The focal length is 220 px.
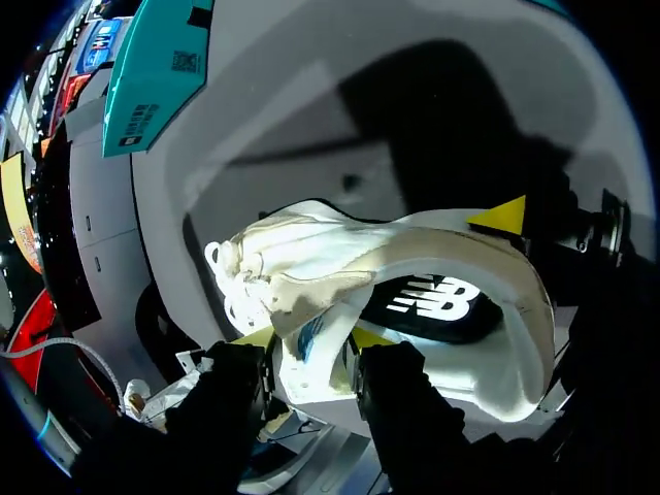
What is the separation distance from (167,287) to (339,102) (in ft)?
2.347

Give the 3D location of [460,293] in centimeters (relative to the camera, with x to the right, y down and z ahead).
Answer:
(8.3, 2.8, 11.1)

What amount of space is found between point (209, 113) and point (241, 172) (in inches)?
4.69

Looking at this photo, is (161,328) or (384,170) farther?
(161,328)

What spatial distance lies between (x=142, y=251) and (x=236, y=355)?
2533 millimetres

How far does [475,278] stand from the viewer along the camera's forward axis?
0.072 m

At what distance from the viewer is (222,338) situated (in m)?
0.423

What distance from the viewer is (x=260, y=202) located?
0.751ft

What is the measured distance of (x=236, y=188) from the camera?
0.243 metres

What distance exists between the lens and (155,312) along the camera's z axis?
181.2 cm

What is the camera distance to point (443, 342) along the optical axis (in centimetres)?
11.5

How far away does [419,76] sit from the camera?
11.2 cm

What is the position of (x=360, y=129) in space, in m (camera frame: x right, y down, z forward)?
(0.029, -0.091, 0.151)

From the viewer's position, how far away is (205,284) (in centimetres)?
37.2

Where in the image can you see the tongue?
(315,307)

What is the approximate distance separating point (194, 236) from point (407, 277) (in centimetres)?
35.6

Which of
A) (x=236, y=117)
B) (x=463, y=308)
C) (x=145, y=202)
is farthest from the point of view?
(x=145, y=202)

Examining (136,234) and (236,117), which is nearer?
(236,117)

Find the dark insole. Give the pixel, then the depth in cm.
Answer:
(433,303), 12.1 cm
